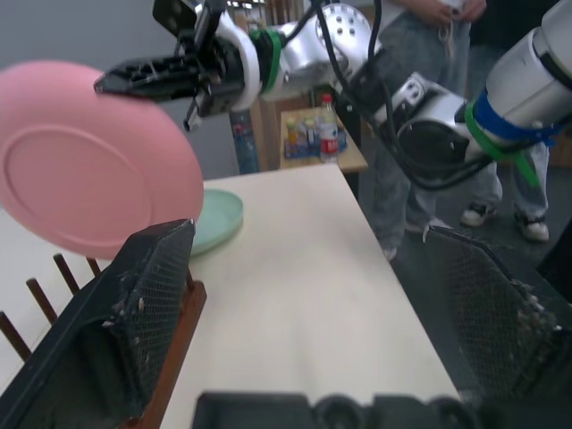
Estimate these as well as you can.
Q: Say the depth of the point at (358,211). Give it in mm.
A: 510 millimeters
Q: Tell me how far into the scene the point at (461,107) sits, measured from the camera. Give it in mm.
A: 307 millimeters
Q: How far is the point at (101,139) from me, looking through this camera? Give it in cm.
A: 23.2 centimeters
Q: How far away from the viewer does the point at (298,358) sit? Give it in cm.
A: 30.8 centimeters
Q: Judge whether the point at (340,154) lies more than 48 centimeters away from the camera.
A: Yes
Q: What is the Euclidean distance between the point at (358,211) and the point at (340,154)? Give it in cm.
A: 70.2 centimeters
